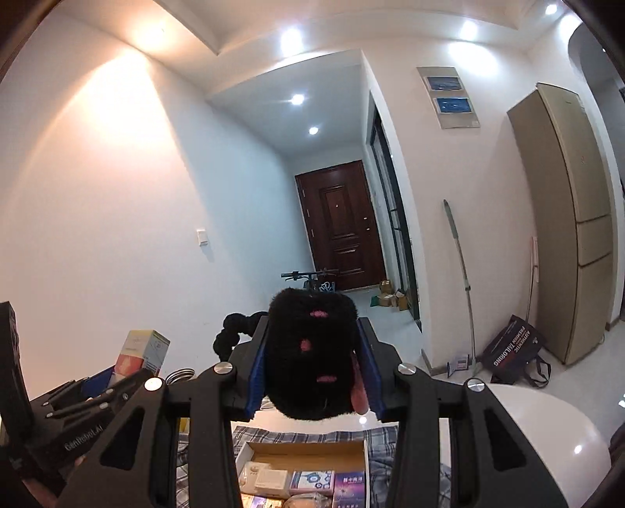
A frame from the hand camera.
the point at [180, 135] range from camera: 1.18 m
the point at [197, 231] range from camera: 1.30 m
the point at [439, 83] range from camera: 1.11 m
